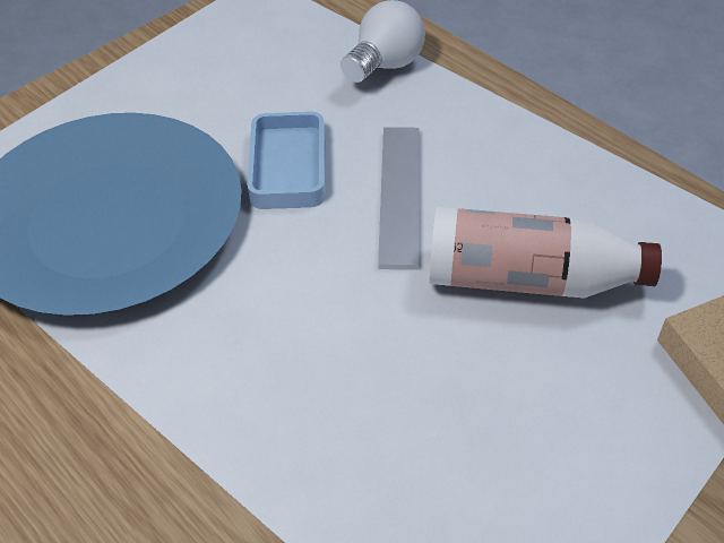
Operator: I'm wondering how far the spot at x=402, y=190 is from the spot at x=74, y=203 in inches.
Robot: 10.1 inches
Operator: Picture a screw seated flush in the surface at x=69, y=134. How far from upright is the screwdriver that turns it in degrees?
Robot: 20°
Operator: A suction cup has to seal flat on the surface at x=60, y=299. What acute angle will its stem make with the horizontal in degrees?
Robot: 70°
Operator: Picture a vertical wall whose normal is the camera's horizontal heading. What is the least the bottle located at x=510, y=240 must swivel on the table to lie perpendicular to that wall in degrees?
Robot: 81°
